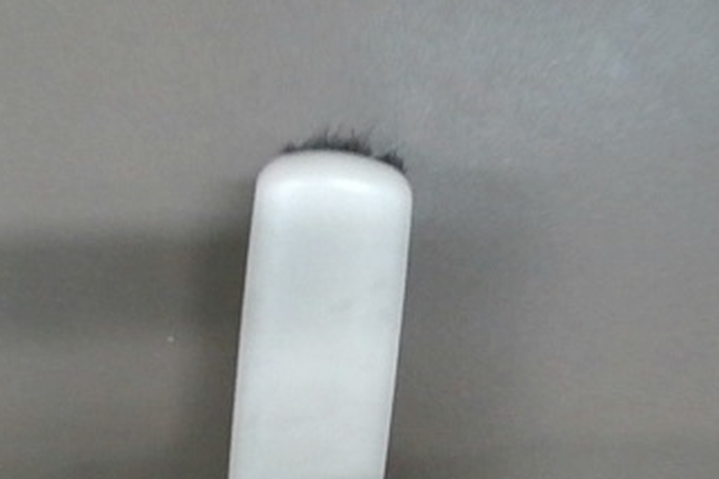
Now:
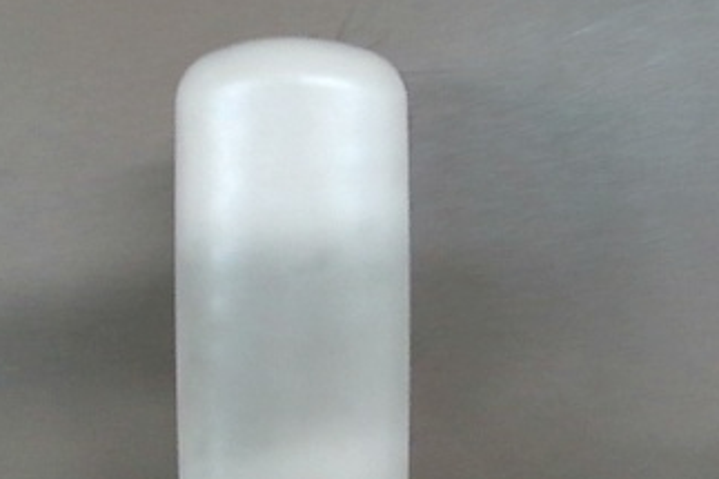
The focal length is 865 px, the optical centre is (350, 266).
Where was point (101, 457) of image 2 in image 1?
out of view
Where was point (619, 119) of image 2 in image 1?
out of view
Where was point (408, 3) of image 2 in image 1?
out of view
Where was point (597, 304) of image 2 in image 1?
out of view
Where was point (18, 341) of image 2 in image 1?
out of view
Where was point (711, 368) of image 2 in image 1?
out of view
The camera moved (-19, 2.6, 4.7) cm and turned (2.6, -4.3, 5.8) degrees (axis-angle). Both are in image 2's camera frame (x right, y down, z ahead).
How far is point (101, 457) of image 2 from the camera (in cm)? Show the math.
Match in image 1: out of view, so can't triangulate
Depth by eye ≈ 23.2 cm
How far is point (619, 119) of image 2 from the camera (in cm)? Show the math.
Match in image 1: out of view, so can't triangulate
Depth by eye ≈ 21.5 cm
